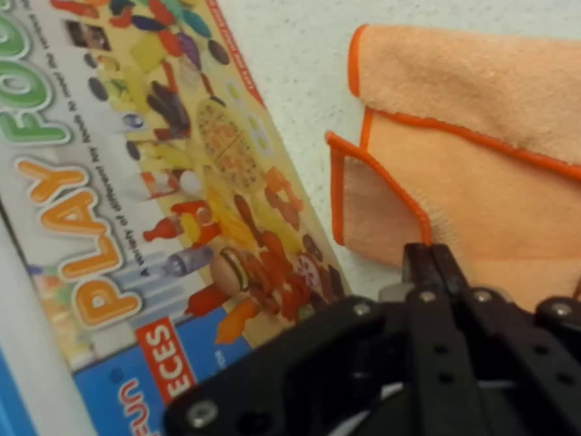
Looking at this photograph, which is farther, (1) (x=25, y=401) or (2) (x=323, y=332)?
(1) (x=25, y=401)

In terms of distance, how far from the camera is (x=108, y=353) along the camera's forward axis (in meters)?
0.169

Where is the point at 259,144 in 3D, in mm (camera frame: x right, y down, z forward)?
(-17, -42, 275)

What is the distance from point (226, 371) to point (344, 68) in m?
0.198

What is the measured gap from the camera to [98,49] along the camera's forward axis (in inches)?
8.70

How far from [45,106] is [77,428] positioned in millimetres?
117

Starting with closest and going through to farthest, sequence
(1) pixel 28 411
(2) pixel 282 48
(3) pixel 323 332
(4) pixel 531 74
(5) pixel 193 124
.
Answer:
(3) pixel 323 332 → (1) pixel 28 411 → (4) pixel 531 74 → (5) pixel 193 124 → (2) pixel 282 48

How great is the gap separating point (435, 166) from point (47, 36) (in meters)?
0.169

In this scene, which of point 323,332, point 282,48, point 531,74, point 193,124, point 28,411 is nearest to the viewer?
point 323,332

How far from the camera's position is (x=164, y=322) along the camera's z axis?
187 millimetres

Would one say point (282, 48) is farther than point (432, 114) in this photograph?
Yes

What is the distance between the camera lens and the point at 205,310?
20.3 centimetres

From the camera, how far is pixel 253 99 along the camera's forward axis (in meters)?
0.288

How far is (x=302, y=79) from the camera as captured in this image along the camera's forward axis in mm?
274

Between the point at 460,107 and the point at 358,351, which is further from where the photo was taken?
the point at 460,107

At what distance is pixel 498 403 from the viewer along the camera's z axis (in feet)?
0.287

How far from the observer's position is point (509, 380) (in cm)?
9.5

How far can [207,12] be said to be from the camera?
0.290m

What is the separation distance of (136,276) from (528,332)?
0.141 m

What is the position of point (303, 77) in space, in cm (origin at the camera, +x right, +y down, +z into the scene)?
(0.8, -8.1, 27.4)

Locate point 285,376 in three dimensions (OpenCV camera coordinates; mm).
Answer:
(-1, 32, 96)

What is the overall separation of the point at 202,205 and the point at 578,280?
16.4 centimetres

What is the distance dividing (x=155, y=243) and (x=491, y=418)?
0.488 feet
